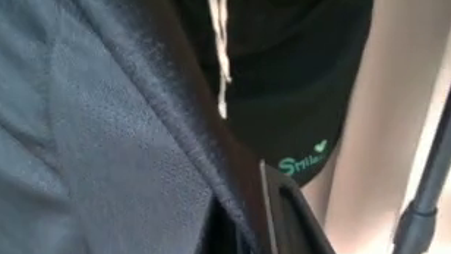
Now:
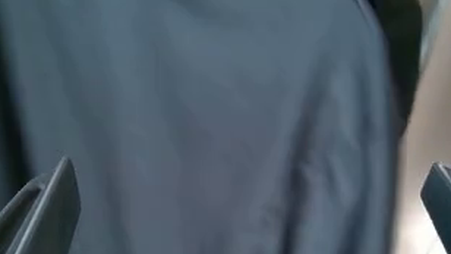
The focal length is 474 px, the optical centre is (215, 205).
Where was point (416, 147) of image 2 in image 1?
[378, 44]
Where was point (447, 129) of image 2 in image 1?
[407, 18]
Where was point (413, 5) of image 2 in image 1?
out of view
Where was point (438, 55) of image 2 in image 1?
out of view
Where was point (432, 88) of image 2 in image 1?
out of view
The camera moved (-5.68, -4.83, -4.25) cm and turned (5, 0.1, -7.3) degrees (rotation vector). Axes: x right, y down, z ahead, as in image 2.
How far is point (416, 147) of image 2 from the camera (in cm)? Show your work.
Same point in image 1: (378, 44)
Lens distortion: small
Without the rotation = (378, 44) rotated by (-5, -0.1, 7.3) degrees = (389, 110)
Disparity in y = 110 - 147 = -37 px
Pixels from centre = 110 - 205 = -95 px
Depth = (focal length × move down - pixels from centre × move ahead) / disparity = (474 × (-4.83) - (-95) × (-4.25)) / (-37) = (-2289.42 - 403.75) / (-37) = -2693.17 / (-37) = 72.8 cm
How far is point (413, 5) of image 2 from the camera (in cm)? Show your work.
Same point in image 1: out of view, so can't triangulate
Depth ≈ 59.0 cm
